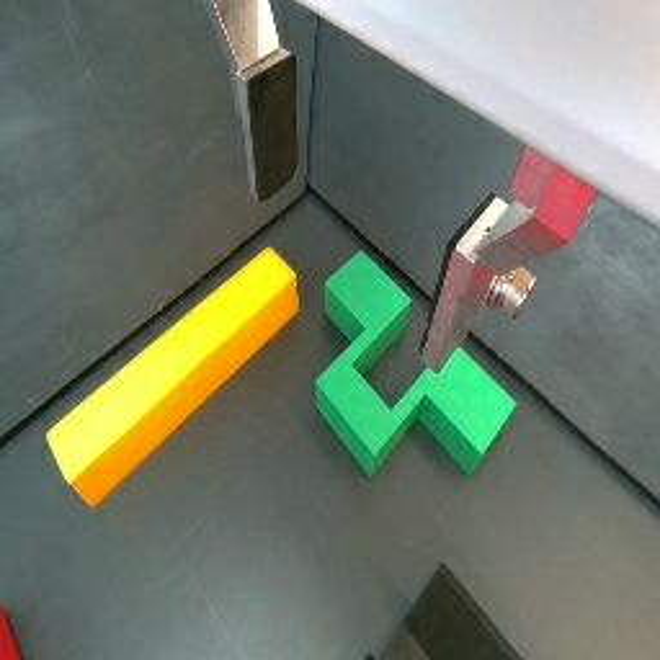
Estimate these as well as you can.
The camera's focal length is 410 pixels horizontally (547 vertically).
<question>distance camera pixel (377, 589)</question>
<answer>about 26.4 cm</answer>
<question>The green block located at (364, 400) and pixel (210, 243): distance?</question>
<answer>about 19.1 cm</answer>
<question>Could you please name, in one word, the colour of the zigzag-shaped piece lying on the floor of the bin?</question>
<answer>Green</answer>
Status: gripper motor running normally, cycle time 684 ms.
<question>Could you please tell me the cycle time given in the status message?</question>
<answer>684 ms</answer>
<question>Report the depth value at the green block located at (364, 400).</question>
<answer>about 29.4 cm</answer>
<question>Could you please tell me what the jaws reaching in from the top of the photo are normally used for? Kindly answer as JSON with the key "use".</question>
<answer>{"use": "gripping and picking up objects"}</answer>
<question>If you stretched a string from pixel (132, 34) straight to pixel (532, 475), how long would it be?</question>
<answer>about 41.2 cm</answer>
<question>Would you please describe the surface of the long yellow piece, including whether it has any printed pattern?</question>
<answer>It has a smooth, plain surface with no printed pattern.</answer>
